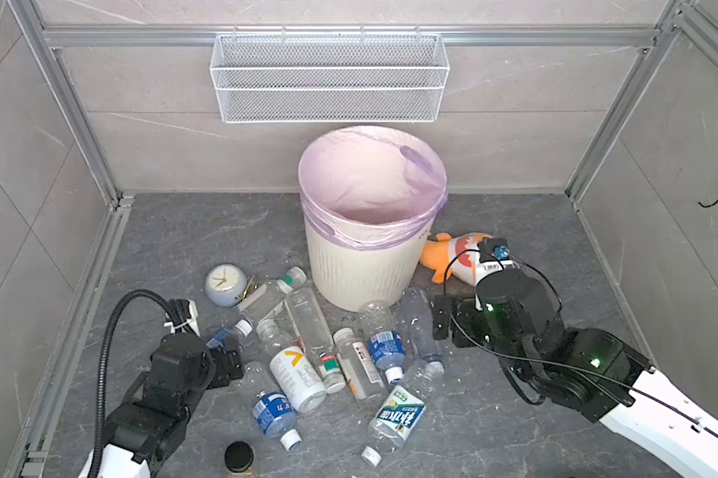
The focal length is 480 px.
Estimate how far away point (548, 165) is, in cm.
120.6
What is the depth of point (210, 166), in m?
1.188
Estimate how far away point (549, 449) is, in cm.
84.6
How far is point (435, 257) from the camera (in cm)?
105.0
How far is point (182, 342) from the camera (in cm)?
63.2
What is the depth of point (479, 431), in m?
0.861
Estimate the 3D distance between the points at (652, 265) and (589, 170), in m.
0.296
